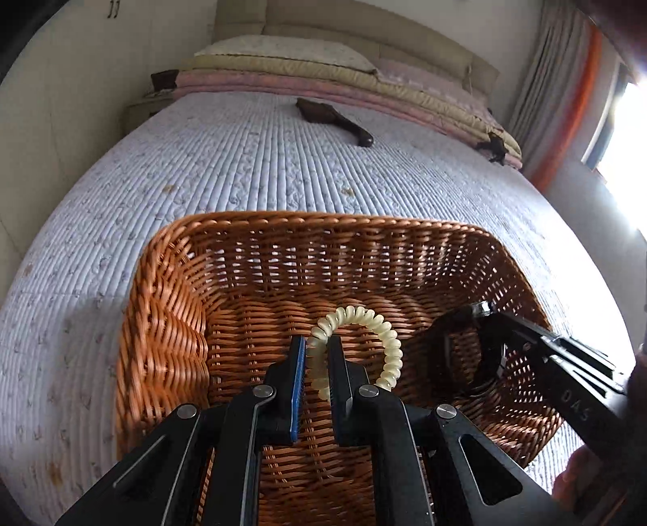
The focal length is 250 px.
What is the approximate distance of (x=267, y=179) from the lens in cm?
29.4

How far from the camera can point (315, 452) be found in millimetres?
115

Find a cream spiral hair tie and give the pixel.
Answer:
(380,328)

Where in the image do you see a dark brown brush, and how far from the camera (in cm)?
[335, 121], 51.7 cm

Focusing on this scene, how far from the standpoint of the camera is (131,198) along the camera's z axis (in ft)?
0.752

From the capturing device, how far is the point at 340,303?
18.3 cm

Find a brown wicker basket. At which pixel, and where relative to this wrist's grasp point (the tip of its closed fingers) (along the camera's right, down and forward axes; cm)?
(170,307), offset (-7.9, -1.9, -1.4)

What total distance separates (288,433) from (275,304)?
0.381 feet

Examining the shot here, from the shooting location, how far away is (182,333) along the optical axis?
11.9cm

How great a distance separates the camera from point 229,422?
0.192ft

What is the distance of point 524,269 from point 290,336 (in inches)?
15.37

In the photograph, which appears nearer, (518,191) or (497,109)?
(518,191)

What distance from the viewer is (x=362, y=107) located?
78.1cm

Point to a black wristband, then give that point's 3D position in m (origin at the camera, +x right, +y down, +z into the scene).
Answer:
(449, 356), at (0.086, 0.052, 0.142)

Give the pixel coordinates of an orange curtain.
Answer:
(566, 121)

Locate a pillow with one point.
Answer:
(291, 53)

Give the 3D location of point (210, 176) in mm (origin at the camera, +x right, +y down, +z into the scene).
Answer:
(-138, -129, 279)

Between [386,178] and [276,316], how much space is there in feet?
1.005

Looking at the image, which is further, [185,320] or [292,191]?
[292,191]

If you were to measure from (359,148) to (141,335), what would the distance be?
1.556 feet

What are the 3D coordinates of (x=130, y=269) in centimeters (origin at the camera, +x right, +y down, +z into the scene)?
(-16.4, -0.7, 17.3)

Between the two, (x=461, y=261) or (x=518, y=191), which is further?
(x=518, y=191)

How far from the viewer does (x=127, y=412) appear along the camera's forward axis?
0.214 feet
